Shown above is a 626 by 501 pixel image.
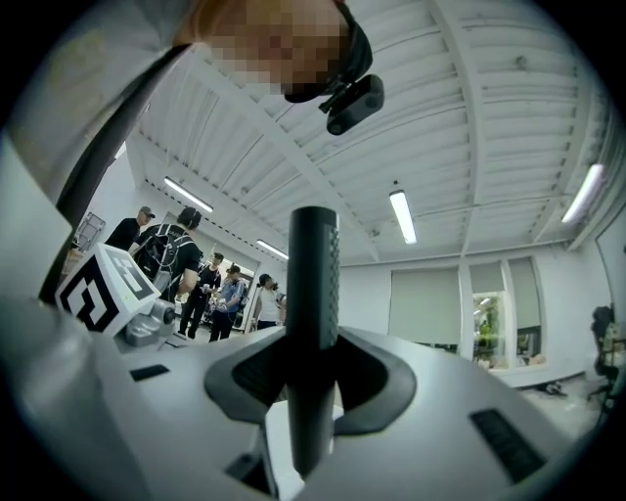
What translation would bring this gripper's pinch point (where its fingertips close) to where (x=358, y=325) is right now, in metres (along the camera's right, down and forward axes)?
(1.043, 1.669, 3.095)

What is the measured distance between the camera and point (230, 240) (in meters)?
4.264

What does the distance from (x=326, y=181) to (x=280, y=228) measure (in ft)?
5.803

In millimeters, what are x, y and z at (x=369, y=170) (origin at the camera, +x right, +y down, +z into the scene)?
(681, -1011, 1644)

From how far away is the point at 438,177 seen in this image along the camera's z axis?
1.413 meters

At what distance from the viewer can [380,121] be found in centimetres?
109.6

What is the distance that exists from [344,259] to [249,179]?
2.994 meters

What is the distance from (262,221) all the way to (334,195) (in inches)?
71.96

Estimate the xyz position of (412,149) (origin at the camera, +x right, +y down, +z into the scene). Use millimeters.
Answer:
(1057, -1112, 1237)

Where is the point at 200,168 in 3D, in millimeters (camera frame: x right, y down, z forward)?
(-1993, -1454, 2003)

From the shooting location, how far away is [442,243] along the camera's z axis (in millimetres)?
2464

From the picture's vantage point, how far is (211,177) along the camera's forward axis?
2.187 metres

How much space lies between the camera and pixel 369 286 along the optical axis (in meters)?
3.497

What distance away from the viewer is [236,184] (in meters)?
2.281

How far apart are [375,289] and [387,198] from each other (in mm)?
2244

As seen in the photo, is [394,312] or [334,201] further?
[394,312]

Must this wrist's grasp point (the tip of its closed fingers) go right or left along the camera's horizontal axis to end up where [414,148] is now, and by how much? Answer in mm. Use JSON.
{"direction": "right", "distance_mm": 1079}

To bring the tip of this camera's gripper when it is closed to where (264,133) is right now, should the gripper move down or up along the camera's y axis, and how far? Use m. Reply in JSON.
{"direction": "up", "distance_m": 1.267}

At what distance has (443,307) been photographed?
7.651 feet

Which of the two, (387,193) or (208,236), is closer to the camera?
(387,193)

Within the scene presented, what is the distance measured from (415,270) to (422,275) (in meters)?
0.193

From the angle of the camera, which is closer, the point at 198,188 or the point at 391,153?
the point at 391,153

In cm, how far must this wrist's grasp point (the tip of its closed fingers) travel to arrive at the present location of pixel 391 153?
191.0

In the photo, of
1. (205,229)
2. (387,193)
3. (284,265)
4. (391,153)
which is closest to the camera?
(391,153)

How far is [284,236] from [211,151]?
233.2 cm

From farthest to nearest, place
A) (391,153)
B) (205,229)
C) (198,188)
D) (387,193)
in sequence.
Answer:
(205,229) > (198,188) > (387,193) > (391,153)

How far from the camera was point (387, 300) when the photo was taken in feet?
10.113
